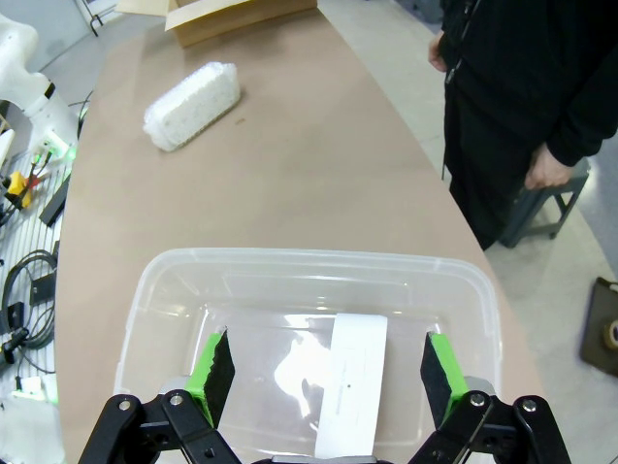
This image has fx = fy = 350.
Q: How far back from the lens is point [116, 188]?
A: Approx. 0.529 m
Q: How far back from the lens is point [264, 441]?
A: Approx. 0.323 m
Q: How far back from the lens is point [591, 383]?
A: Approx. 0.968 m
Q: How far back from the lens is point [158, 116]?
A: Approx. 0.483 m
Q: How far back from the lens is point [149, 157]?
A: Approx. 0.550 m
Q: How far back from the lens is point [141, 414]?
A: Approx. 0.085 m
